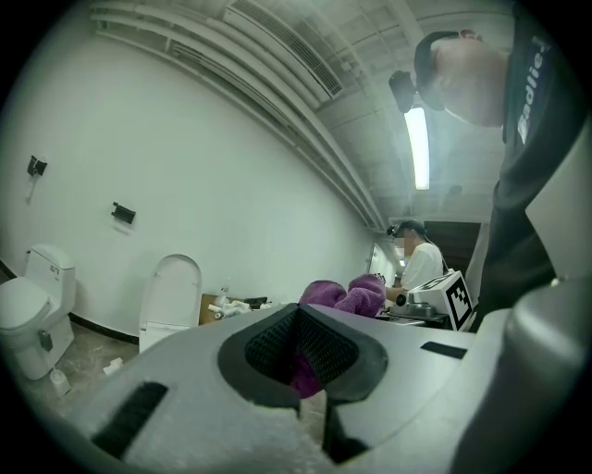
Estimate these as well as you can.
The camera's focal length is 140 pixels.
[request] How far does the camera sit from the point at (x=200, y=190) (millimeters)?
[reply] About 998 millimetres
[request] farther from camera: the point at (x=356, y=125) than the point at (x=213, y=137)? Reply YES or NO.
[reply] YES
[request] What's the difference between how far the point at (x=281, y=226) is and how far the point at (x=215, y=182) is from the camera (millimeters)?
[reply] About 509 millimetres
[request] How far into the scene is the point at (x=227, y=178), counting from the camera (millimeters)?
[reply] About 1140 millimetres
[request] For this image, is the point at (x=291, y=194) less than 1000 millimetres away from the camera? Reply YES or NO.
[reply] NO
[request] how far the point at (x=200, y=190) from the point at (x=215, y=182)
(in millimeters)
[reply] About 152 millimetres
